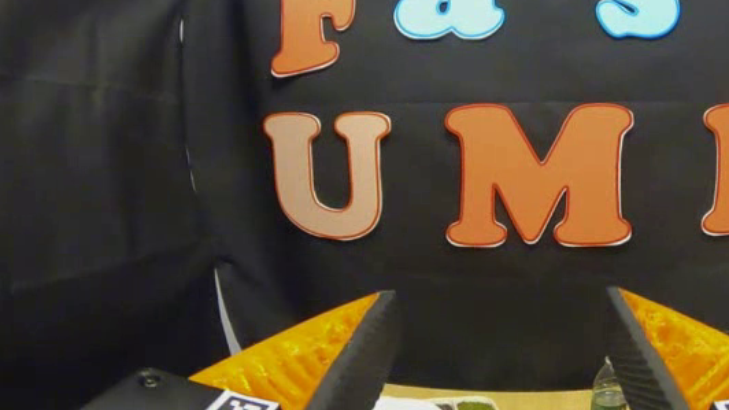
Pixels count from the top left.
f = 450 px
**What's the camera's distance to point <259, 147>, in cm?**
108.4 centimeters.

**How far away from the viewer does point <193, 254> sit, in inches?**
42.5 inches.

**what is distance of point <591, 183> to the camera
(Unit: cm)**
71.4 centimeters.

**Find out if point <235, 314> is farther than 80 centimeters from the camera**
Yes.

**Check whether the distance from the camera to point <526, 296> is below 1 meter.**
Yes.

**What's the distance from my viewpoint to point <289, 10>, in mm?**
983 millimeters.

